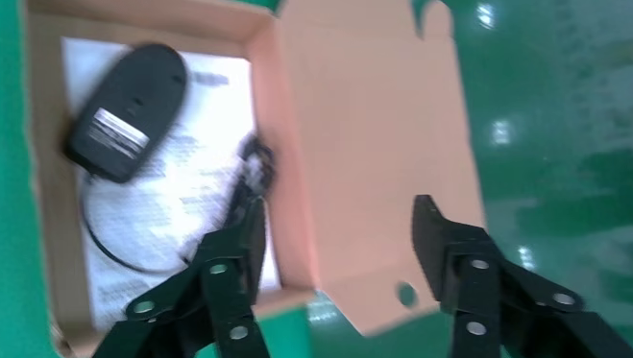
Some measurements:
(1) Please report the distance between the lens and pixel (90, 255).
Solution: ~269 mm
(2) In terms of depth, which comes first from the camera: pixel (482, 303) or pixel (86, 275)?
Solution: pixel (482, 303)
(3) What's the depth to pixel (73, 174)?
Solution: ~273 mm
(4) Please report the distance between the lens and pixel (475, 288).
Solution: ~103 mm
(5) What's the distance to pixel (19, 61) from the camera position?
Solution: ~271 mm
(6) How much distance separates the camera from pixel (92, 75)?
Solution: ~286 mm
